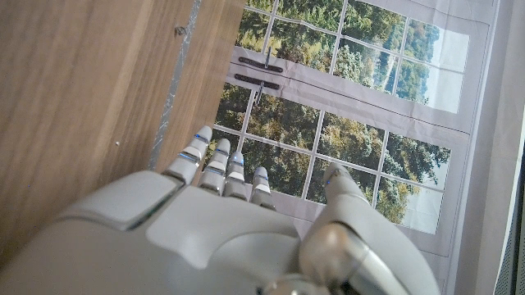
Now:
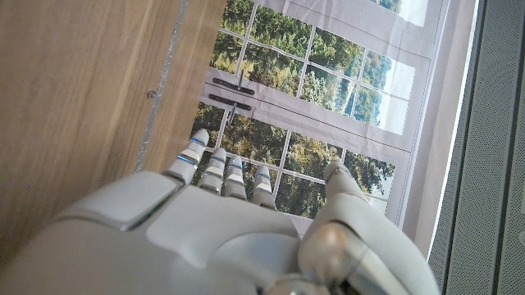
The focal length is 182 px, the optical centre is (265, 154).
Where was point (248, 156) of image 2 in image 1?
[278, 139]
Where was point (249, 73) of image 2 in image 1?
[277, 50]
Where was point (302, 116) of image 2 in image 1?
[336, 94]
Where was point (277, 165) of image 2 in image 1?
[310, 148]
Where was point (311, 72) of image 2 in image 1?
[345, 46]
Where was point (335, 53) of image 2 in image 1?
[371, 25]
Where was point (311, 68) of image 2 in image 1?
[345, 42]
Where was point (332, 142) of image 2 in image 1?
[372, 123]
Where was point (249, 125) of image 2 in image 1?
[278, 106]
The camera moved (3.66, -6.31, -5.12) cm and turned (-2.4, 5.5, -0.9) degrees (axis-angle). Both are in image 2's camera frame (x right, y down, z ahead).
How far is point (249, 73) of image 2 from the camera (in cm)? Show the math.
Same point in image 1: (277, 50)
Lens distortion: small, but non-square pixels can throw off triangulation
Estimated depth: about 54.8 cm
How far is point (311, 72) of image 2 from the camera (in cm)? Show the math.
Same point in image 1: (345, 46)
Lens distortion: small, but non-square pixels can throw off triangulation
Estimated depth: about 58.3 cm
